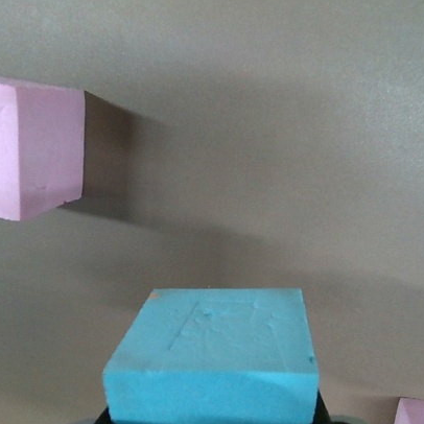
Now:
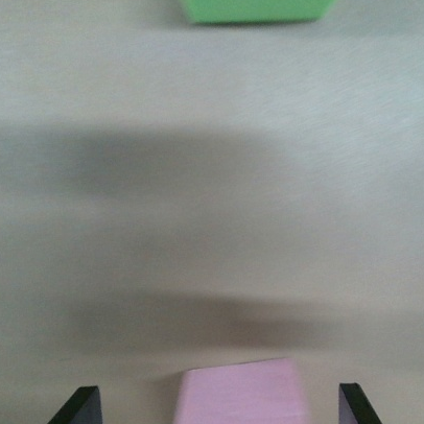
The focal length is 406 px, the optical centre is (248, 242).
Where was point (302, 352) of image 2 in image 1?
out of view
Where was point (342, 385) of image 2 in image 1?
on the gripper
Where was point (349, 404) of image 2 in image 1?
on the gripper
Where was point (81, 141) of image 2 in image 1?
[397, 190]
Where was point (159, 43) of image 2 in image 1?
out of view
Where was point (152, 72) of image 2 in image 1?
out of view
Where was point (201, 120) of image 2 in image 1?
out of view
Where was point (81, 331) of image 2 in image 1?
[327, 341]
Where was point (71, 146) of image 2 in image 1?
[386, 192]
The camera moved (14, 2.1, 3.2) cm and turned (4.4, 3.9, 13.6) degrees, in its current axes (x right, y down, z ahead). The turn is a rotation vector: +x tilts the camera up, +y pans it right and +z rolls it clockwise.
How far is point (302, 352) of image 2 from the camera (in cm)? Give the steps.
Same point in image 1: out of view, so can't triangulate
Depth ≈ 22.3 cm
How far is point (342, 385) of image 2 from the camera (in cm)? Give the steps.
Same point in image 1: it moves with the camera, so can't triangulate
Depth ≈ 14.4 cm
